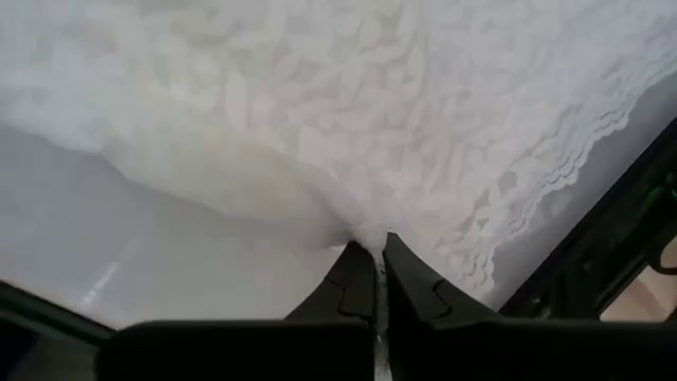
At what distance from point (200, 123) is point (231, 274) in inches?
3.68

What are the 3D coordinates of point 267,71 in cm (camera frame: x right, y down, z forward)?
(-3.9, -6.3, 17.7)

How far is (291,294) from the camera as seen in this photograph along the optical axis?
224 millimetres

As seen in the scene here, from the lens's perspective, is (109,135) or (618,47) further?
(618,47)

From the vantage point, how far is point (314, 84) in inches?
7.31

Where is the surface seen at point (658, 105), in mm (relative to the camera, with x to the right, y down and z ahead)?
(239, -65, 255)

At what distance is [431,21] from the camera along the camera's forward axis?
192 millimetres

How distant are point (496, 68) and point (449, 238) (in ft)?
0.382

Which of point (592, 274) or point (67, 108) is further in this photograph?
point (592, 274)

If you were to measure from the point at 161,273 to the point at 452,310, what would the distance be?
0.189 meters

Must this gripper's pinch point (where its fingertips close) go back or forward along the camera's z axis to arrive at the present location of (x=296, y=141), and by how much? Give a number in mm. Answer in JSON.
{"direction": "forward", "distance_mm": 81}

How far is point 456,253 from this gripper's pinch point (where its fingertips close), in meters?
0.158

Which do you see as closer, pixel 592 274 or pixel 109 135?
pixel 109 135

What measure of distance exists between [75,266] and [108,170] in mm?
59

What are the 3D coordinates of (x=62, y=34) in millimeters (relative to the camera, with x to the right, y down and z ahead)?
(-126, -71, 152)

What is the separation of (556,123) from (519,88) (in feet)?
0.142

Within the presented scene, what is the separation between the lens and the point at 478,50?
206 mm

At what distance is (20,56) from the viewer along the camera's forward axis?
0.149m

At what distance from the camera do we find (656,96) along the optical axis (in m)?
0.252

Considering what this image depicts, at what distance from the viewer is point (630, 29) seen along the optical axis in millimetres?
229

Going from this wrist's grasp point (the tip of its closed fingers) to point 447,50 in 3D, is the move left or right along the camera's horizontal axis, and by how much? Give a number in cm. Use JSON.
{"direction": "right", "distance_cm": 5.2}

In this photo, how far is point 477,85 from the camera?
0.698 ft

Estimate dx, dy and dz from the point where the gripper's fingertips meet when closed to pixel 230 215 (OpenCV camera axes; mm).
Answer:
(-75, -5, 86)

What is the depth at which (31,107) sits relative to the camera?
0.503 feet
